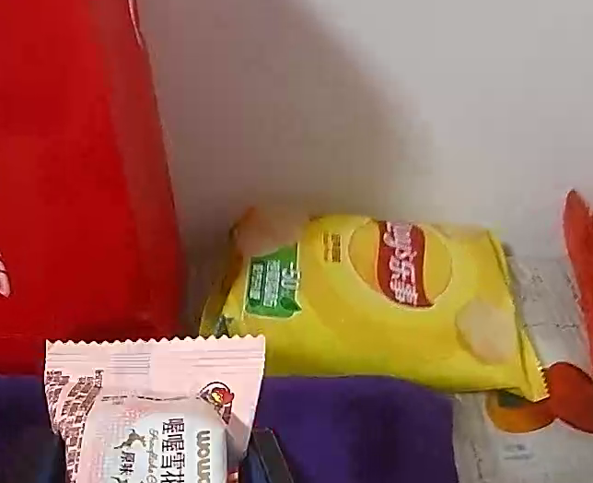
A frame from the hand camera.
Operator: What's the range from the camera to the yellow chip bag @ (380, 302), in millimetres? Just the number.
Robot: 294
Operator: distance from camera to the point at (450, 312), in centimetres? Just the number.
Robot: 29.6
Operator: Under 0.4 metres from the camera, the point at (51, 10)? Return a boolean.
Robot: true
